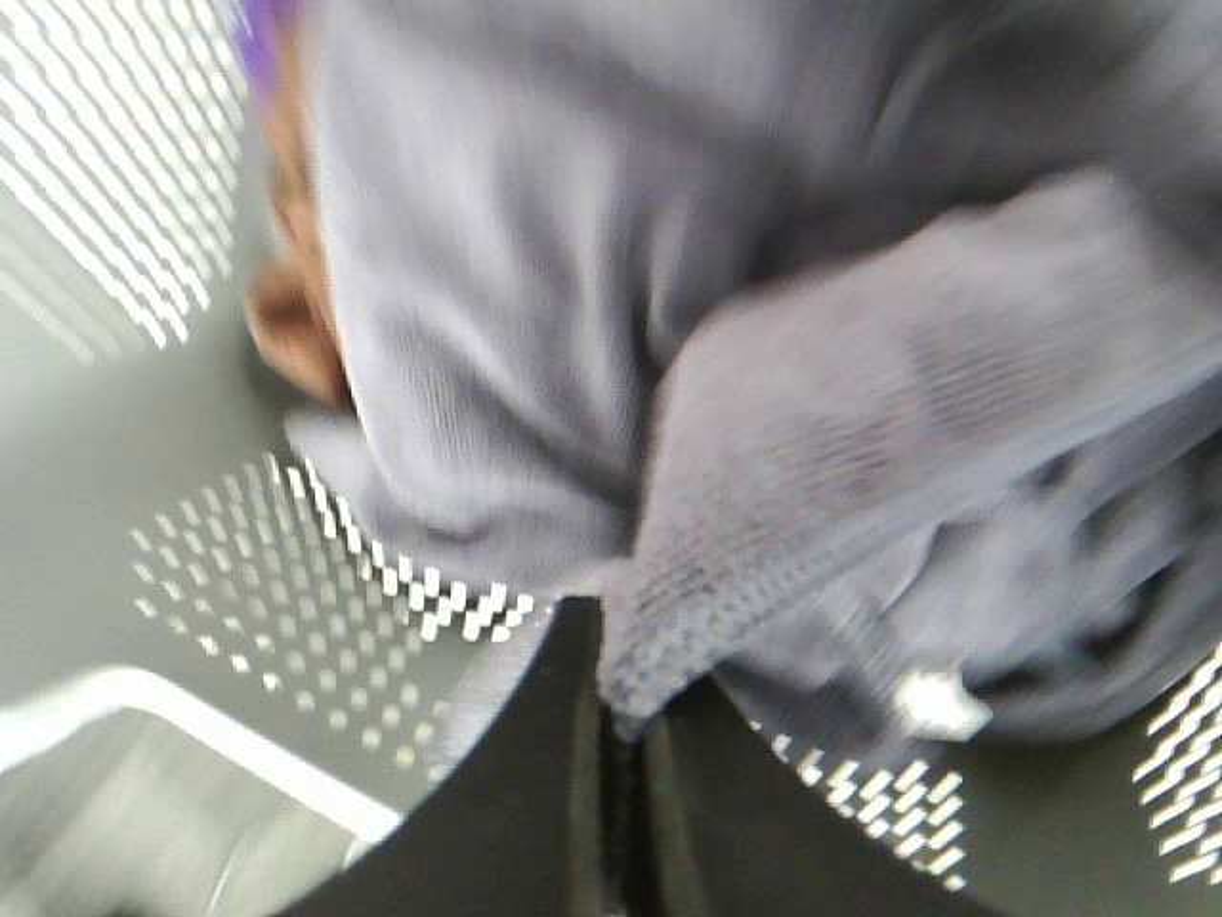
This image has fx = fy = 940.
The real width of the small white tag is roughly 3.0 cm.
From where the picture was taken, the grey perforated basket is about 29.0 cm away.
The picture puts the small white tag at a depth of 29.3 cm.
